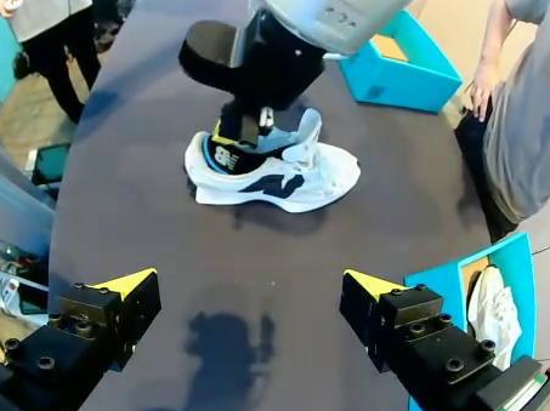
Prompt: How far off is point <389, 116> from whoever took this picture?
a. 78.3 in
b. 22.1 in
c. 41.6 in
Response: b. 22.1 in

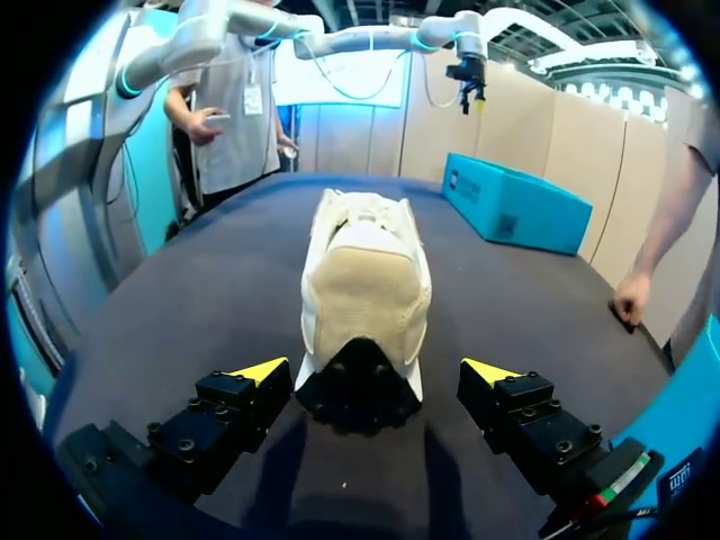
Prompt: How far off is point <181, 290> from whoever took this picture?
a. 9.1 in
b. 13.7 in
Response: a. 9.1 in

